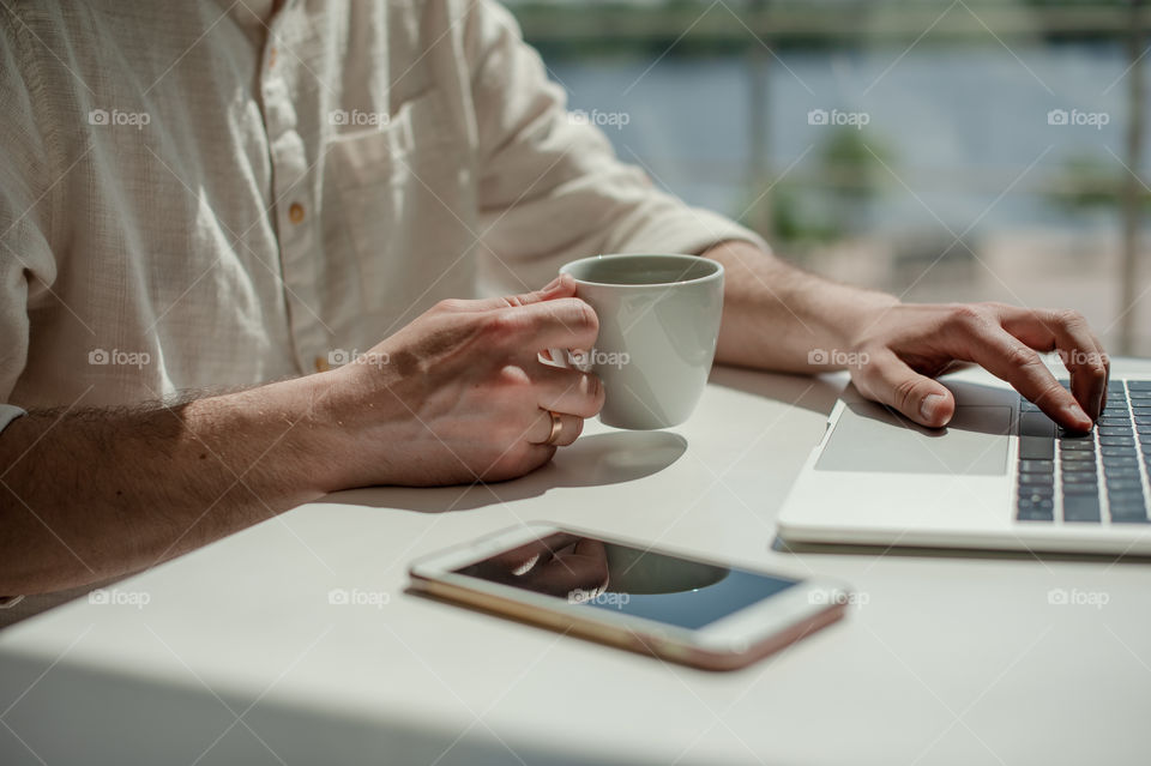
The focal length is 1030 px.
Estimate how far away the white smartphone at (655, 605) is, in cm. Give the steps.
Opposite edges: (428, 556), (810, 636)
Actual size across the view ≈ 16.3 cm
Apparent size = √((810 − 428)² + (636 − 556)²) = 390 px
Depth = focal length × actual size ÷ apparent size = 1030 × 16.3 ÷ 390 = 43.0 cm
